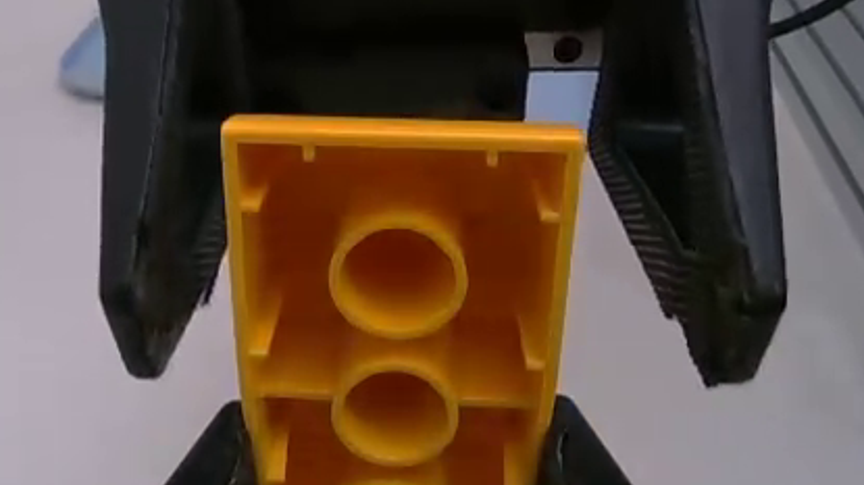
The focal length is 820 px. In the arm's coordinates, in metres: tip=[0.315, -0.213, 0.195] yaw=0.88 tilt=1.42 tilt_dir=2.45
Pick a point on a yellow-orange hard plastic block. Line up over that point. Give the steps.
Yellow-orange hard plastic block: pixel (402, 248)
Where the gripper would land: (375, 448)
Error right in the picture ≈ 0.003 m
Error up in the picture ≈ 0.005 m
Picture right, in the arm's axes = (cos(yaw), sin(yaw)) = (cos(0.88), sin(0.88)) = (0.637, 0.771)
Picture up, in the arm's axes = (-sin(yaw), cos(yaw)) = (-0.771, 0.637)
Move = error right × picture right + error up × picture up = 0.003 × (0.637, 0.771) + 0.005 × (-0.771, 0.637) = (-0.002, 0.005) m
Target = tip + move = (0.315, -0.213) + (-0.002, 0.005) = (0.313, -0.208) m
Distance to move = √((-0.002)² + 0.005²) = 0.005 m
Already lined up (within 0.02 m)? 0.005 < 0.02, so yes
